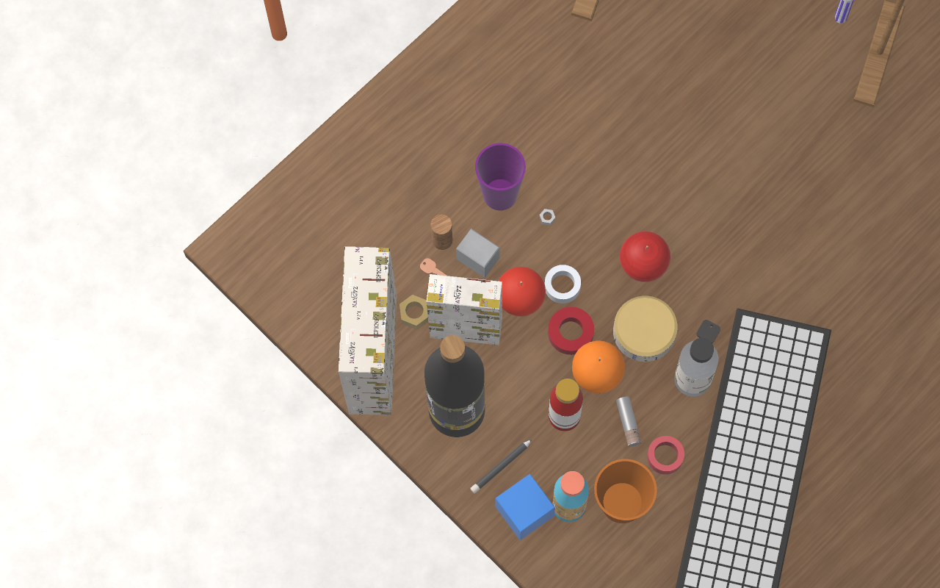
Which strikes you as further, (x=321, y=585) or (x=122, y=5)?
(x=122, y=5)

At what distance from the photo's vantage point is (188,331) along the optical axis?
12.581ft

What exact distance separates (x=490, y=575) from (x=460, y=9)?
3.342 feet

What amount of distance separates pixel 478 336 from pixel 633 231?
267 millimetres

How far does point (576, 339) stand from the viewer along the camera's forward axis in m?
3.006

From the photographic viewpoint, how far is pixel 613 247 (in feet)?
10.056

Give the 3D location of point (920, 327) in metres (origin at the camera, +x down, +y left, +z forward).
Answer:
(0.045, -0.611, 3.025)

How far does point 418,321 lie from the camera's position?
3.015 m

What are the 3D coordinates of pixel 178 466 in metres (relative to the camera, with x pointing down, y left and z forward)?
(0.290, 0.492, 3.763)

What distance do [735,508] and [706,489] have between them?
0.045 meters

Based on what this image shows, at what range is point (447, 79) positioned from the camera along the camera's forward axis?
3144 mm

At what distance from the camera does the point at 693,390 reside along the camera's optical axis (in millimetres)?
2971

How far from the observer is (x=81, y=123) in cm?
395.3

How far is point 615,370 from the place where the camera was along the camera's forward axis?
9.686 ft

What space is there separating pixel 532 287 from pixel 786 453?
403 millimetres

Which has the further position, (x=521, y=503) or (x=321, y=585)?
(x=321, y=585)

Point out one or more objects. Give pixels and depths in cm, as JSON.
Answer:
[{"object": "bottle", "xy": [696, 367], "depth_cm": 289.2}, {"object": "pen", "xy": [499, 467], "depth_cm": 296.4}]

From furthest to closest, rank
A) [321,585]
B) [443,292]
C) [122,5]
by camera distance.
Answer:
[122,5] → [321,585] → [443,292]
